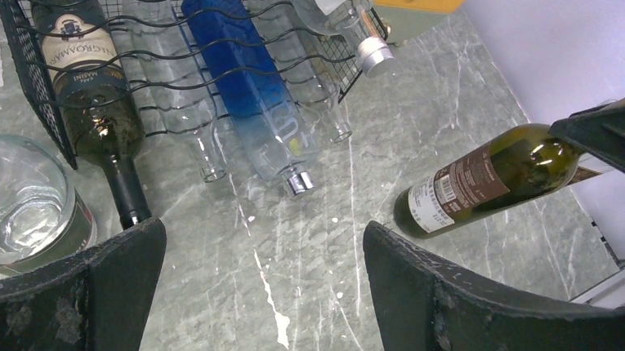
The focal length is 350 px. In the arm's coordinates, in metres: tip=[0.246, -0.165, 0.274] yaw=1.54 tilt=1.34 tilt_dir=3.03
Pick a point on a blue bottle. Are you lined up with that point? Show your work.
Blue bottle: pixel (279, 142)
Where the gripper would land if lowered straight down: (193, 297)
Error right in the picture ≈ 0.068 m
Error up in the picture ≈ 0.162 m
Picture right, in the arm's axes = (cos(yaw), sin(yaw)) = (cos(1.54), sin(1.54)) = (0.031, 1.000)
Picture up, in the arm's axes = (-sin(yaw), cos(yaw)) = (-1.000, 0.031)
Move = error right * picture right + error up * picture up = 0.068 * (0.031, 1.000) + 0.162 * (-1.000, 0.031) = (-0.160, 0.073) m
Goal = tip + move = (0.246, -0.165) + (-0.160, 0.073) = (0.086, -0.092) m
Length of the move = sqrt((-0.160)^2 + 0.073^2) = 0.176 m
Lined up (within 0.02 m)? 0.176 >= 0.02, so no
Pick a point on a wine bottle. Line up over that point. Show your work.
Wine bottle: pixel (522, 165)
Where the gripper would land if lowered straight down: (193, 297)
Error right in the picture ≈ 0.273 m
Error up in the picture ≈ 0.112 m
Picture right, in the arm's axes = (cos(yaw), sin(yaw)) = (cos(1.54), sin(1.54)) = (0.031, 1.000)
Picture up, in the arm's axes = (-sin(yaw), cos(yaw)) = (-1.000, 0.031)
Move = error right * picture right + error up * picture up = 0.273 * (0.031, 1.000) + 0.112 * (-1.000, 0.031) = (-0.104, 0.276) m
Goal = tip + move = (0.246, -0.165) + (-0.104, 0.276) = (0.142, 0.111) m
Length of the move = sqrt((-0.104)^2 + 0.276^2) = 0.295 m
Lined up already (within 0.02 m)? 0.295 >= 0.02, so no
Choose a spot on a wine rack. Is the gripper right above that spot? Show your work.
Wine rack: pixel (43, 101)
Where the gripper would land if lowered straight down: (193, 297)
Error right in the picture ≈ -0.150 m
Error up in the picture ≈ 0.132 m
Picture right, in the arm's axes = (cos(yaw), sin(yaw)) = (cos(1.54), sin(1.54)) = (0.031, 1.000)
Picture up, in the arm's axes = (-sin(yaw), cos(yaw)) = (-1.000, 0.031)
Move = error right * picture right + error up * picture up = -0.150 * (0.031, 1.000) + 0.132 * (-1.000, 0.031) = (-0.137, -0.146) m
Goal = tip + move = (0.246, -0.165) + (-0.137, -0.146) = (0.109, -0.311) m
Length of the move = sqrt((-0.137)^2 + (-0.146)^2) = 0.200 m
Lined up (within 0.02 m)? 0.200 >= 0.02, so no
